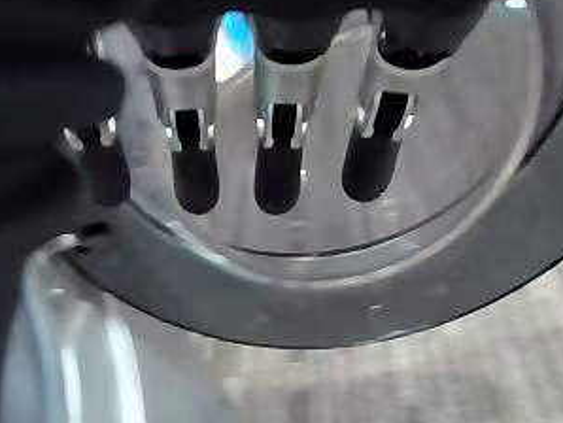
**Question:** I'd like the distance from the camera to point [507, 248]. Use inches.
**Answer:** 13.9 inches

**Question:** quick check: point [505, 136] or point [167, 78] closer to cam?
**Answer:** point [167, 78]

**Question:** I'd like to know which is nearer the camera: point [392, 27] or point [280, 210].
**Answer:** point [392, 27]

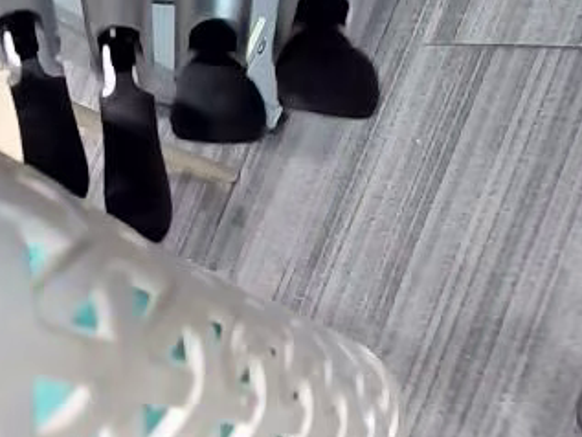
**Question:** I'd like the distance from the camera to point [30, 134]. Use inches.
**Answer:** 4.9 inches

**Question:** quick check: point [555, 344] or point [61, 246] closer to cam?
**Answer:** point [61, 246]

**Question:** I'd like to know which is nearer the camera: point [43, 302] or point [10, 59].
**Answer:** point [43, 302]

